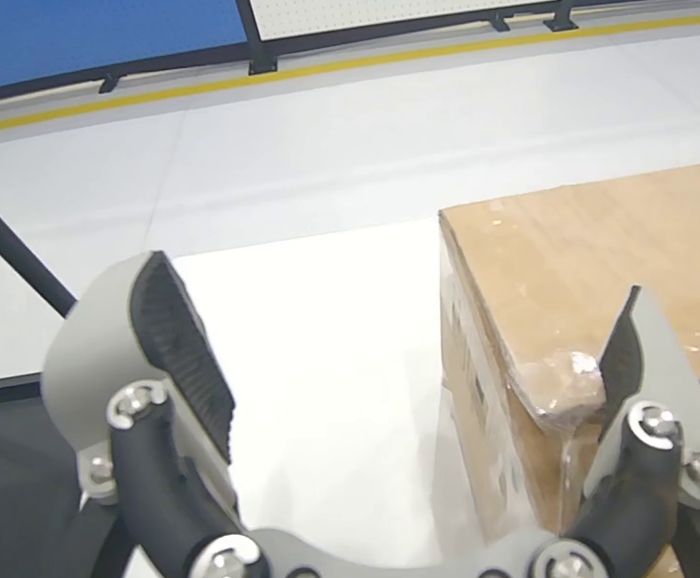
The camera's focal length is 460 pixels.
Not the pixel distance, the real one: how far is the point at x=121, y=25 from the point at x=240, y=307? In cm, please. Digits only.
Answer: 218.8
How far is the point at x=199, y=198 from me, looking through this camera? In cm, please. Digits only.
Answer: 161.1
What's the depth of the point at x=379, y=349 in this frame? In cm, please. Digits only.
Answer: 35.7
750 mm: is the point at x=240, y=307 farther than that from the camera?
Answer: No.
